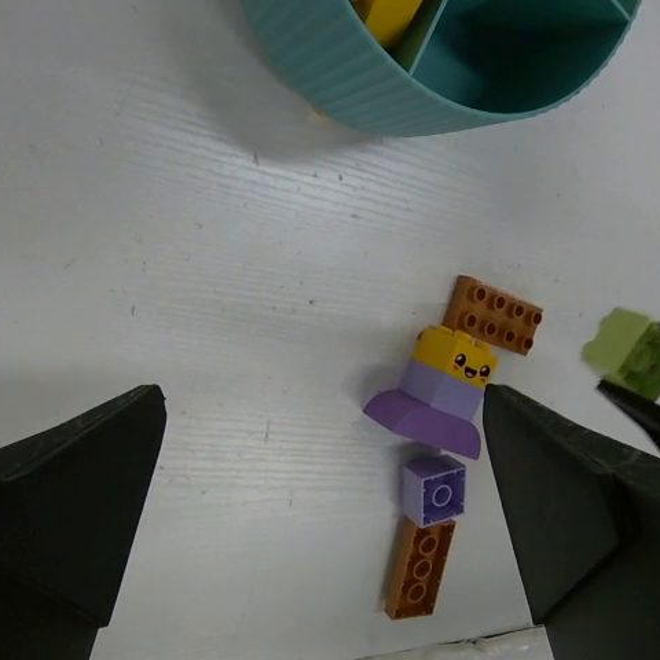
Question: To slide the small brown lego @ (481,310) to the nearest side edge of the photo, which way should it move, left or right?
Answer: Right

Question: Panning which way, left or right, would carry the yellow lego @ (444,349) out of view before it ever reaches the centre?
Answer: Left

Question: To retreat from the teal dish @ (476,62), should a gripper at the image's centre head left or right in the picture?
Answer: Left

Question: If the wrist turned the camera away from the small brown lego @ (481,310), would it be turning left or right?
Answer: Left

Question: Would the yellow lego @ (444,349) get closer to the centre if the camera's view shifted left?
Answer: No

